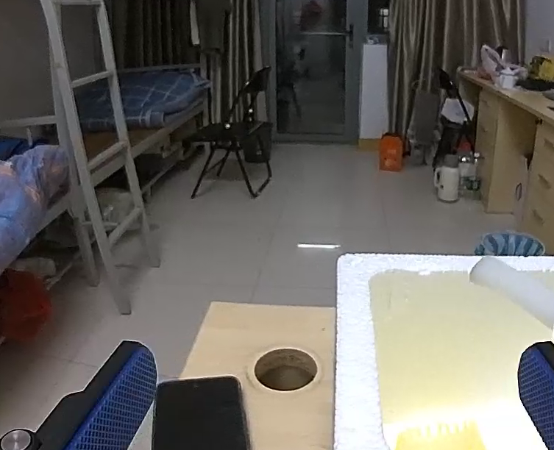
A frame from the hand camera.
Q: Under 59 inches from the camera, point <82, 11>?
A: Nope
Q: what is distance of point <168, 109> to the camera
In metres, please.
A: Depth: 2.84 metres.
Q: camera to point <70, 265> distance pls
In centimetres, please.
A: Close to 188 centimetres.
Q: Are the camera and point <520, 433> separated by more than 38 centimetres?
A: Nope
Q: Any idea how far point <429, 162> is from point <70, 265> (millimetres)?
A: 2560 millimetres or so.
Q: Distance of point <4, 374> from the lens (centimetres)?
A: About 135 centimetres.
